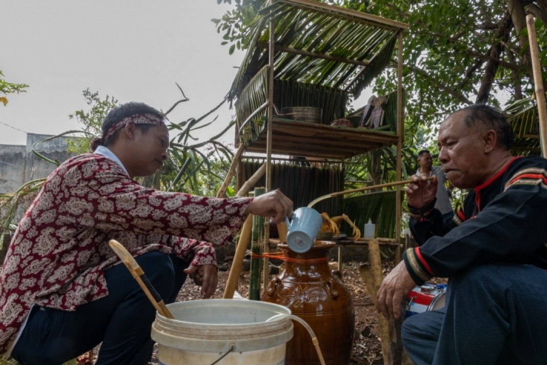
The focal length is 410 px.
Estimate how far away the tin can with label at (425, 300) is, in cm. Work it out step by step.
Opposite edges: (405, 303), (445, 292)
Physical size ≈ 28.0 cm
Size in the image = sqrt((445 - 405)^2 + (303 - 292)^2) = 41 px
Depth = focal length * physical size / size in the image = 410 * 28.0 / 41 = 280.0 cm
